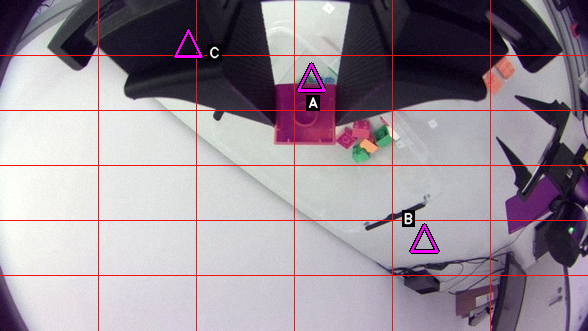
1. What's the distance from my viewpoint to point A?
34.9 centimeters
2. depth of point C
3.4 centimeters
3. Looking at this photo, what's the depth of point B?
59.8 centimeters
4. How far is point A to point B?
60.7 centimeters
